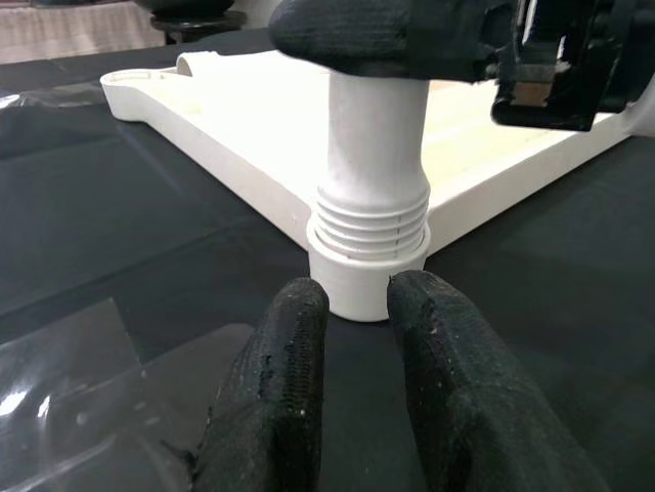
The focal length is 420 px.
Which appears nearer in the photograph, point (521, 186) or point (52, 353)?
point (52, 353)

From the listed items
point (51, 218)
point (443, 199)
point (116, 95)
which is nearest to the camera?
point (443, 199)

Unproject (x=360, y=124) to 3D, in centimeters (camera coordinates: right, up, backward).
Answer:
(1.2, 4.3, -14.6)

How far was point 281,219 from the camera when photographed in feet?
0.83

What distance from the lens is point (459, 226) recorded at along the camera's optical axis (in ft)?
0.77

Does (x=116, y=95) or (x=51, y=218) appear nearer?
(x=51, y=218)

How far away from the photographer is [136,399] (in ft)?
0.59

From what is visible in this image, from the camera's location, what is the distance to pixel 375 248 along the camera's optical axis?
0.17 meters

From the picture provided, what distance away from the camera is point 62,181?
1.095 feet

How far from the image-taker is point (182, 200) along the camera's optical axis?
1.013ft

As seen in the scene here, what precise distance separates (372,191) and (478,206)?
10.6cm

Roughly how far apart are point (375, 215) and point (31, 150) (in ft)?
1.19

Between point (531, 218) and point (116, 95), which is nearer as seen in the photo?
point (531, 218)

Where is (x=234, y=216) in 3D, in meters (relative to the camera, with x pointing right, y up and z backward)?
(-0.061, 0.022, -0.288)

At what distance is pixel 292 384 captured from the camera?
0.06 m

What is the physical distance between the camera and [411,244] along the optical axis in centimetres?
17.3

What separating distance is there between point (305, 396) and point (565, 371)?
173 mm

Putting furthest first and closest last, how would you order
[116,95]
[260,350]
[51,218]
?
[116,95], [51,218], [260,350]

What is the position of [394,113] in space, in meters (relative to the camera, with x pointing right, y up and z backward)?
(0.023, 0.045, -0.140)

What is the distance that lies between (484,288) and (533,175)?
3.71 inches

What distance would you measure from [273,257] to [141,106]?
245mm

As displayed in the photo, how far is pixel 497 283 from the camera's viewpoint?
22.7 centimetres
